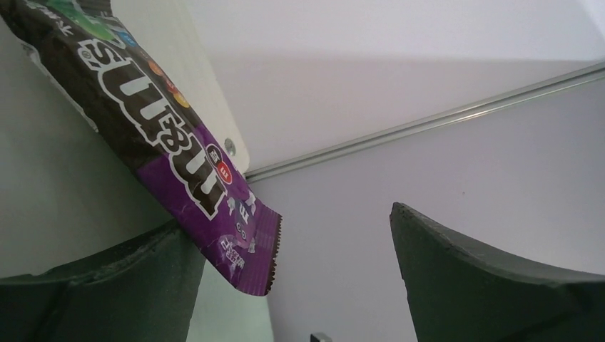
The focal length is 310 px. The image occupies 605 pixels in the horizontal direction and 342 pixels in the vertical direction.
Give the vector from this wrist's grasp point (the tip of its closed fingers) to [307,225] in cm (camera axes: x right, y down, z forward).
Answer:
(1.2, 13.4, 72.6)

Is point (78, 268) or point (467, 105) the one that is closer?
point (78, 268)

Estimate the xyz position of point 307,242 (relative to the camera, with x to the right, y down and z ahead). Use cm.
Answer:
(0.8, 20.0, 87.0)

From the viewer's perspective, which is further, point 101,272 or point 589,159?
point 589,159

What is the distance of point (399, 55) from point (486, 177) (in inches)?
17.39

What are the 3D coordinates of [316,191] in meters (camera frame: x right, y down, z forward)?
(0.035, 0.055, 0.879)

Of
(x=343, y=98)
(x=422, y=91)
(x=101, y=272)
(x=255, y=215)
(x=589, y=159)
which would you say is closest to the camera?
(x=101, y=272)

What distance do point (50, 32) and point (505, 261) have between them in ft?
0.45

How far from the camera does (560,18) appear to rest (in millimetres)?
470

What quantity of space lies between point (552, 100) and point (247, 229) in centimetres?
86.1

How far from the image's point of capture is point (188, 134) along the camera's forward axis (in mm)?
112

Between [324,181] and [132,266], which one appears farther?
[324,181]

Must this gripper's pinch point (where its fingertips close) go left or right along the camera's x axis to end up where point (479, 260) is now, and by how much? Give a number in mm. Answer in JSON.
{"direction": "right", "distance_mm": 46}

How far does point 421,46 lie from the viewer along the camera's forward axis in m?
0.46

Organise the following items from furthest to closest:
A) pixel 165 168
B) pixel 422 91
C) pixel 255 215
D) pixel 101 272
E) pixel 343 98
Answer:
pixel 422 91 → pixel 343 98 → pixel 255 215 → pixel 165 168 → pixel 101 272

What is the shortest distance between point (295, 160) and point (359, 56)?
48.1cm

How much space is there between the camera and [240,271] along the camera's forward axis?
0.361ft

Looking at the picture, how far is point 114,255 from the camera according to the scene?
0.08m

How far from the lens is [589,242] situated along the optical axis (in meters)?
0.65

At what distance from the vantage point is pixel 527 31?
0.48 meters

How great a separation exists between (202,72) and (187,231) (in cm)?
12.3

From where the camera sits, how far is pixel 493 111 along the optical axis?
2.453 ft

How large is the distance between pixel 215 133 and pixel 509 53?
581 mm

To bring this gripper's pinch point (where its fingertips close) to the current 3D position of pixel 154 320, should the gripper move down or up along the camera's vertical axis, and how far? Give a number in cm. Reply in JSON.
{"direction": "down", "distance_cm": 2.7}

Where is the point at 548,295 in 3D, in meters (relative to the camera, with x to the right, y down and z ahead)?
(0.043, 0.022, 0.053)

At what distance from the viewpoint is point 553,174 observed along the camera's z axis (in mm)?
688

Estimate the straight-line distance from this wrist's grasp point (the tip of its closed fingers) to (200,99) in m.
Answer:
0.09
